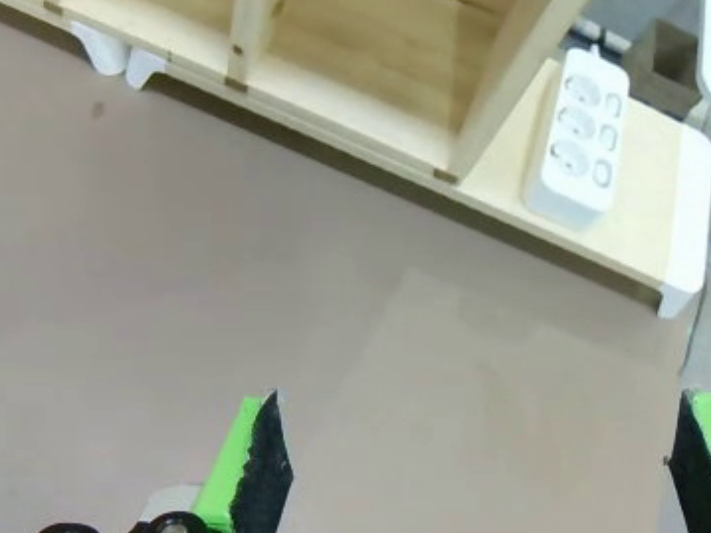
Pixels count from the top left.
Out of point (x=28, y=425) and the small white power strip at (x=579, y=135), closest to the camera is point (x=28, y=425).
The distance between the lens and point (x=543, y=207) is 587 mm.
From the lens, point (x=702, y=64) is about 834 mm away.
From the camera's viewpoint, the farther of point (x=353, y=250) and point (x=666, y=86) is point (x=666, y=86).
